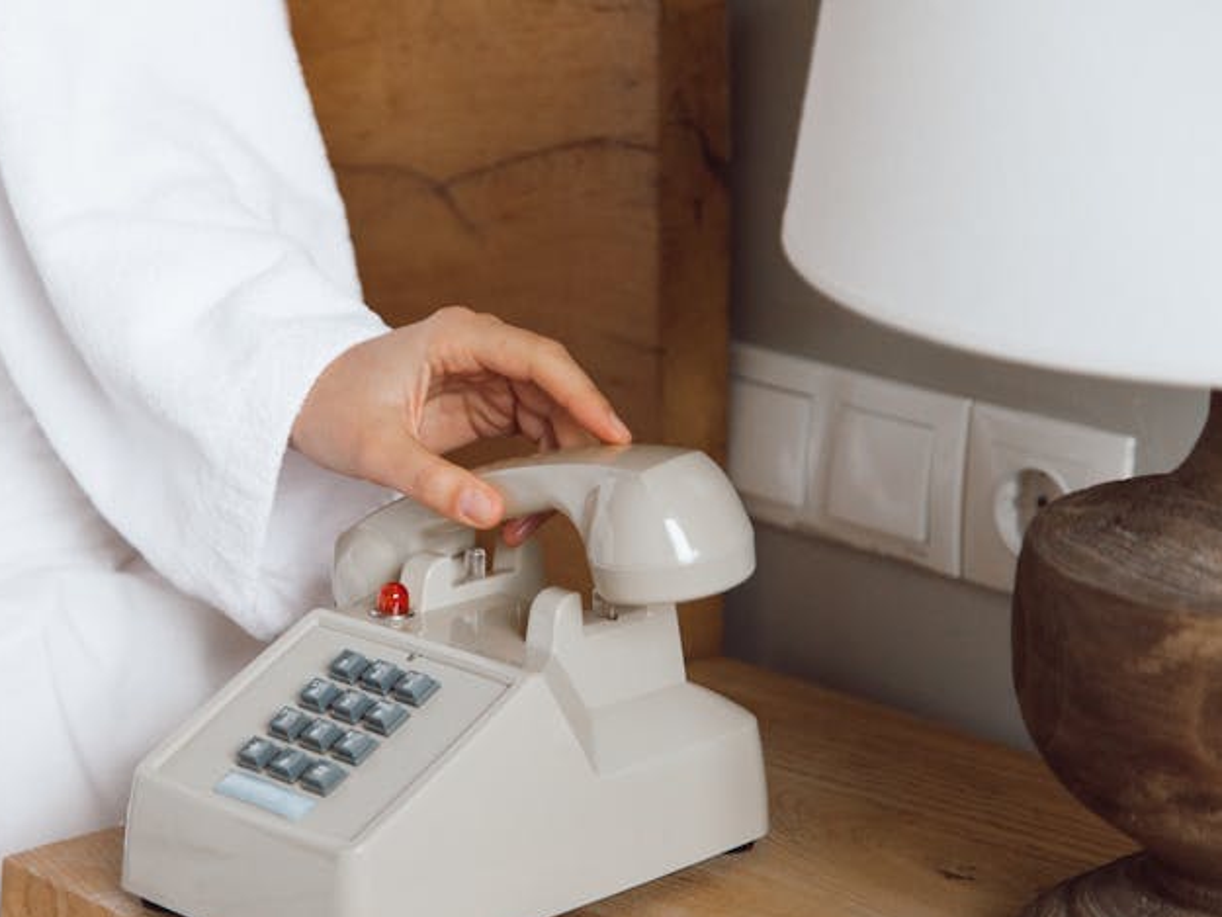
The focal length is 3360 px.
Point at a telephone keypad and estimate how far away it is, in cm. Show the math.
Position in the image: (337, 722)
Edge pixels: (247, 769), (417, 671)
Apparent size = sqrt((417 - 247)^2 + (769 - 671)^2) = 196 px
Real size: about 7.7 cm
Distance from the camera = focal length * real size / apparent size = 3360 * 7.7 / 196 = 132.0 cm
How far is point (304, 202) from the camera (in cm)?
153.7
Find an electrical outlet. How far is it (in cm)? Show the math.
Position in the image: (1025, 481)
Edge pixels: (962, 575), (1082, 425)
Apparent size = sqrt((1082 - 962)^2 + (575 - 425)^2) = 192 px
Real size: about 8.9 cm
Distance from the camera = focal length * real size / apparent size = 3360 * 8.9 / 192 = 155.8 cm
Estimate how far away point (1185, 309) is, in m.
1.090
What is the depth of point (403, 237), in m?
1.702
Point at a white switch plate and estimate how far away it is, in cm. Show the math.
Position in the image: (849, 456)
Edge pixels: (732, 393), (960, 515)
Apparent size = sqrt((960 - 732)^2 + (515 - 393)^2) = 259 px
Real size: about 12.6 cm
Distance from the camera = focal length * real size / apparent size = 3360 * 12.6 / 259 = 163.5 cm
